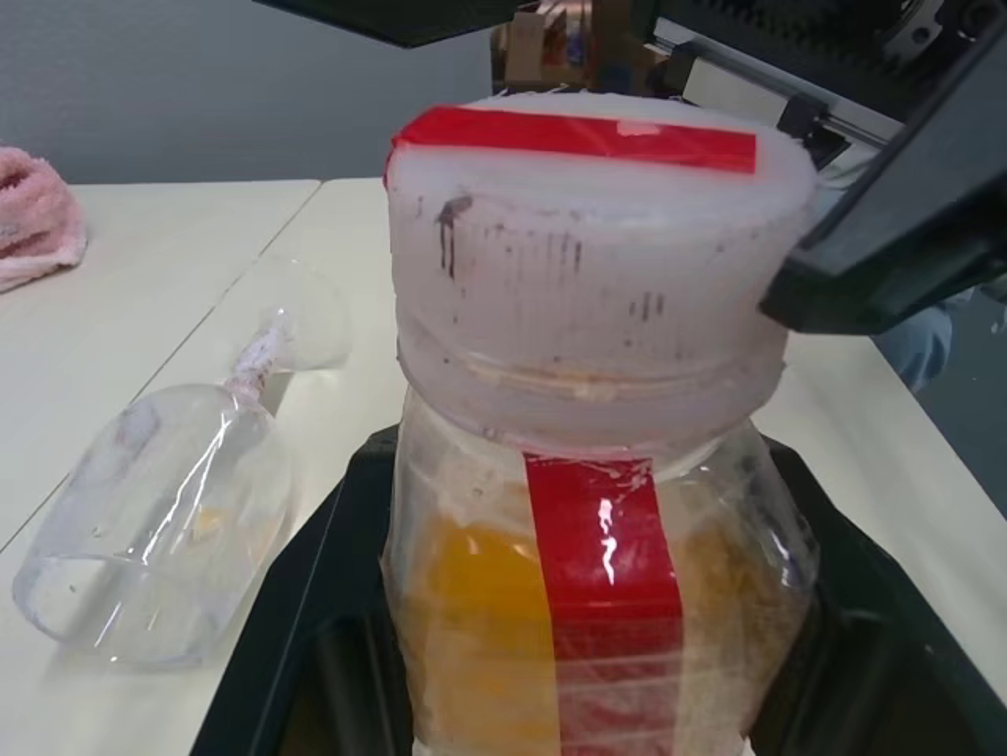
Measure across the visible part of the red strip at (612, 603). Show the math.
Real size ≈ 1.2 cm
Endpoints: (550, 611), (678, 595)
Apparent size = √((678 − 550)² + (611 − 595)²) = 129 px
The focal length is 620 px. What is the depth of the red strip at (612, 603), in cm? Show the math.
Distance from the camera = focal length × real size / apparent size = 620 × 1.2 / 129 = 5.8 cm
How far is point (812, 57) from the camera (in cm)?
9.8
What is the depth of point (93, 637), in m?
0.19
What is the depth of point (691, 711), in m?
0.06
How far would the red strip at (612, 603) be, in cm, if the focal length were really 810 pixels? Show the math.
Distance from the camera = focal length × real size / apparent size = 810 × 1.2 / 129 = 7.5 cm
